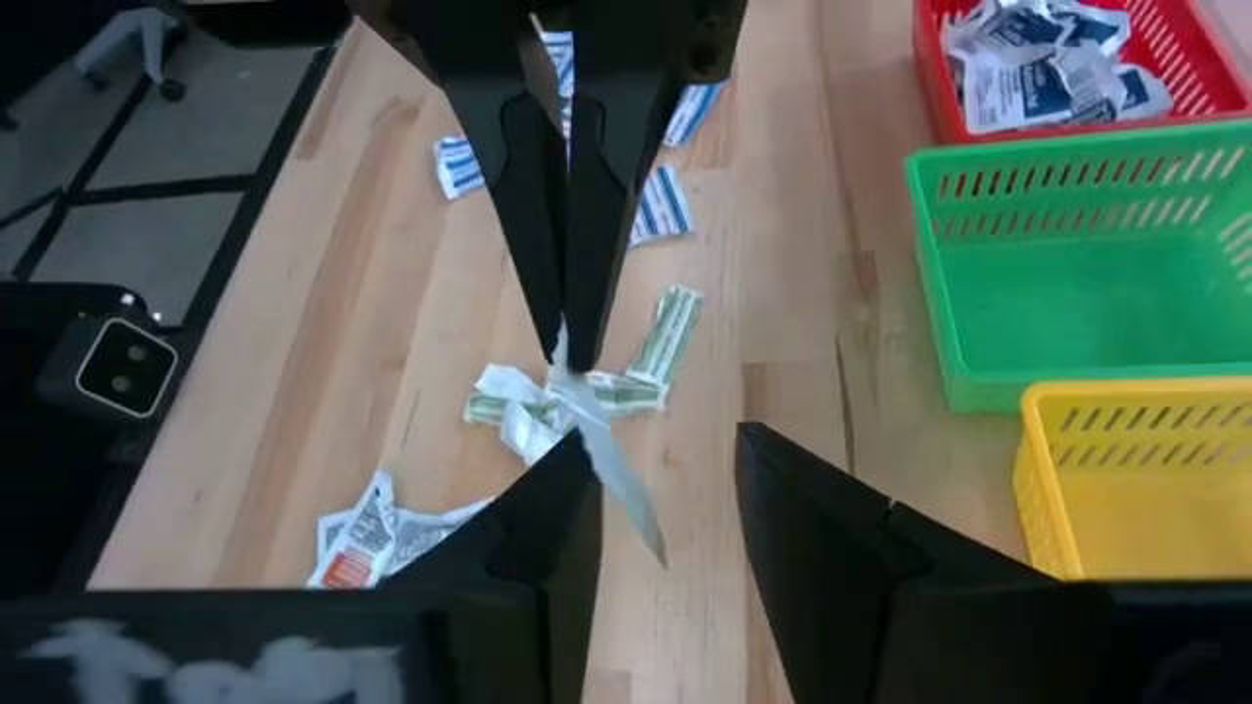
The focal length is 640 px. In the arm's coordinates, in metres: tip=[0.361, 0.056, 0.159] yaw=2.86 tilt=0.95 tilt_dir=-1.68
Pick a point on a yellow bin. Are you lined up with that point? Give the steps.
Yellow bin: at (1131, 472)
Spot straight below the gripper: (752, 621)
Offset right in the picture ≈ 0.149 m
Offset up in the picture ≈ 0.048 m
Picture right, in the arm's axes = (cos(yaw), sin(yaw)) = (cos(2.86), sin(2.86)) = (-0.961, 0.278)
Picture up, in the arm's axes = (-sin(yaw), cos(yaw)) = (-0.278, -0.961)
Move = offset right × picture right + offset up × picture up = 0.149 × (-0.961, 0.278) + 0.048 × (-0.278, -0.961) = (-0.157, -0.005) m
Target = tip + move = (0.361, 0.056) + (-0.157, -0.005) = (0.204, 0.051) m
Distance to move = √((-0.157)² + (-0.005)²) = 0.157 m
Lined up (within 0.02 m)? 0.157 ≥ 0.02, so no
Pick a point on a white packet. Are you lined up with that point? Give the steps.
White packet: at (355, 560)
Spot straight below the gripper: (752, 621)
Offset right in the picture ≈ -0.171 m
Offset up in the picture ≈ 0.030 m
Picture right, in the arm's axes = (cos(yaw), sin(yaw)) = (cos(2.86), sin(2.86)) = (-0.961, 0.278)
Picture up, in the arm's axes = (-sin(yaw), cos(yaw)) = (-0.278, -0.961)
Move = offset right × picture right + offset up × picture up = -0.171 × (-0.961, 0.278) + 0.030 × (-0.278, -0.961) = (0.156, -0.076) m
Target = tip + move = (0.361, 0.056) + (0.156, -0.076) = (0.517, -0.020) m
Distance to move = √(0.156² + (-0.076)²) = 0.174 m
Lined up (within 0.02 m)? 0.174 ≥ 0.02, so no
